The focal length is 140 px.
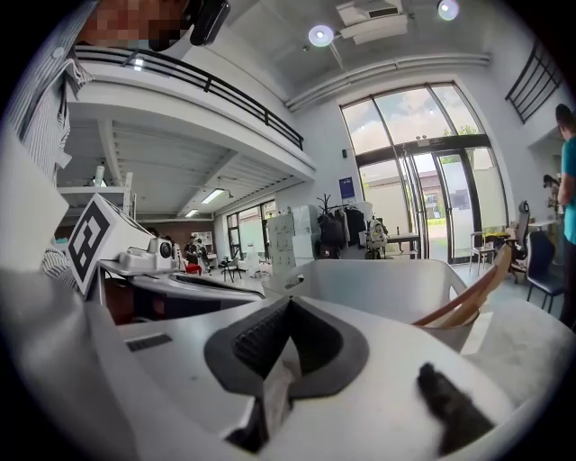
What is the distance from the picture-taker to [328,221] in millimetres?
2308

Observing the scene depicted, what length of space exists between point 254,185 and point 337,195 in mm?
2411

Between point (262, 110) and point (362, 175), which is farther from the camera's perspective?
point (362, 175)

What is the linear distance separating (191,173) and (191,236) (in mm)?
3069

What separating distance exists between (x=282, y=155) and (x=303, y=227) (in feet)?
5.060

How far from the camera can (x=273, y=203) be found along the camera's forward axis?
4493 mm

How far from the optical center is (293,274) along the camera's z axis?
1.147 feet

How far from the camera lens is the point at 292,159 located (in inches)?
97.73

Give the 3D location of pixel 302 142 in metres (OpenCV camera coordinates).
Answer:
(0.305, -2.422, 3.378)

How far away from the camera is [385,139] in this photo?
241.8 cm

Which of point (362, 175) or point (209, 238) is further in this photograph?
point (209, 238)

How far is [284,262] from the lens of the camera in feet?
11.204

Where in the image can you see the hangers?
[468,298]

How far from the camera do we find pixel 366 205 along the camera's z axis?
8.136ft

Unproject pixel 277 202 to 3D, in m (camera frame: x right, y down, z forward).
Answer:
(-0.429, -0.838, 4.025)

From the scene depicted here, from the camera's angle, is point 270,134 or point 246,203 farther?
point 246,203

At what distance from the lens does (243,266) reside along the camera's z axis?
4659mm

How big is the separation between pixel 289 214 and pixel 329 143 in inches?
80.70
